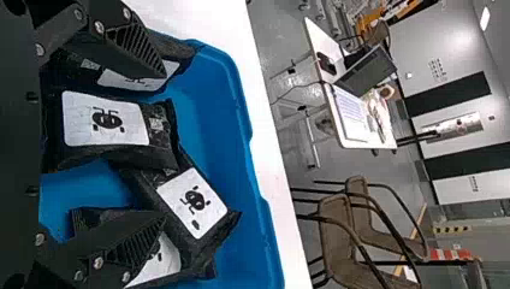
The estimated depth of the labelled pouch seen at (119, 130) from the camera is 227 millimetres.
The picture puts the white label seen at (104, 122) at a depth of 220 millimetres.
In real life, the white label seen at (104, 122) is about 63 millimetres long.
